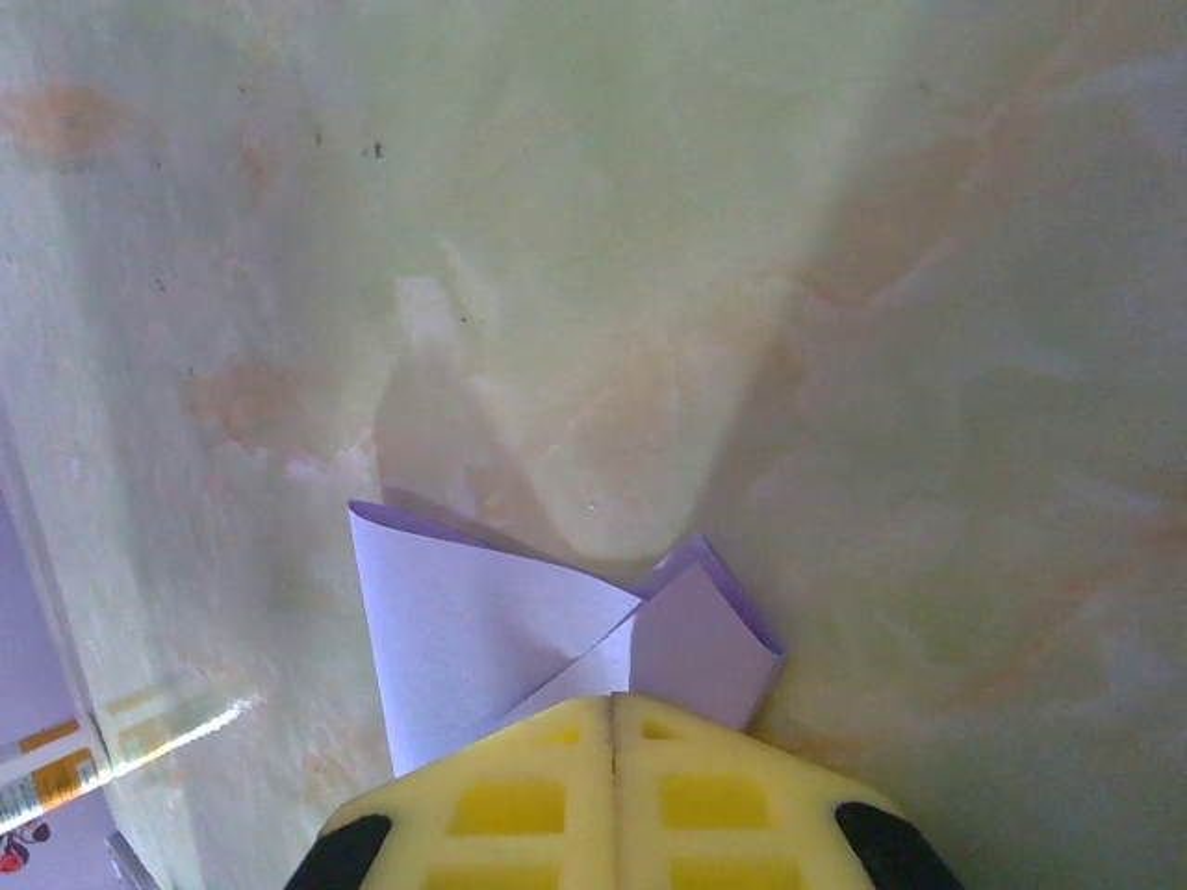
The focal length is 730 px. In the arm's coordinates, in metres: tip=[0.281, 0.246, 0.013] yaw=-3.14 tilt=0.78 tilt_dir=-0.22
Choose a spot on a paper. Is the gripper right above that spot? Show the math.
Paper: at (488, 635)
Spot straight below the gripper: (626, 719)
Error right in the image ~ -0.026 m
Error up in the image ~ 0.004 m
Image right, in the arm's axes = (cos(yaw), sin(yaw)) = (cos(-3.14), sin(-3.14)) = (-1.000, -0.002)
Image up, in the arm's axes = (-sin(yaw), cos(yaw)) = (0.002, -1.000)
Move = error right * image right + error up * image up = -0.026 * (-1.000, -0.002) + 0.004 * (0.002, -1.000) = (0.026, -0.004) m
Goal = tip + move = (0.281, 0.246) + (0.026, -0.004) = (0.307, 0.242) m
Distance to move = sqrt(0.026**2 + (-0.004)**2) = 0.026 m
Lined up (within 0.02 m)? 0.026 >= 0.02, so no
